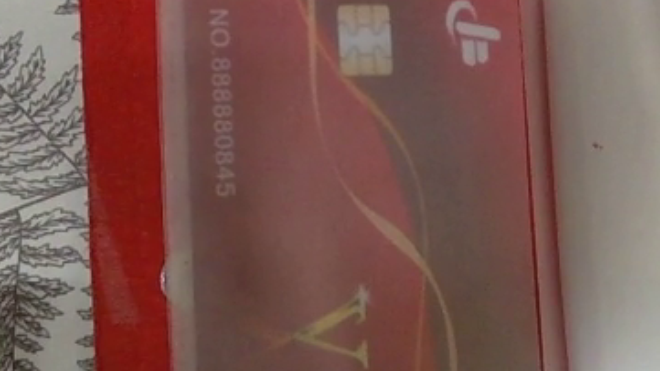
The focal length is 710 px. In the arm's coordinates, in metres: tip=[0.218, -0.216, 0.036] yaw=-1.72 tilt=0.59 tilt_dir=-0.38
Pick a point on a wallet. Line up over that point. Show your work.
Wallet: pixel (125, 198)
Where the gripper would land: (331, 330)
Offset right in the image ≈ -0.029 m
Offset up in the image ≈ 0.020 m
Image right, in the arm's axes = (cos(yaw), sin(yaw)) = (cos(-1.72), sin(-1.72)) = (-0.149, -0.989)
Image up, in the arm's axes = (-sin(yaw), cos(yaw)) = (0.989, -0.149)
Move = offset right × image right + offset up × image up = -0.029 × (-0.149, -0.989) + 0.020 × (0.989, -0.149) = (0.024, 0.026) m
Target = tip + move = (0.218, -0.216) + (0.024, 0.026) = (0.242, -0.190) m
Distance to move = √(0.024² + 0.026²) = 0.035 m
Lined up to begin with (within 0.02 m)? 0.035 ≥ 0.02, so no
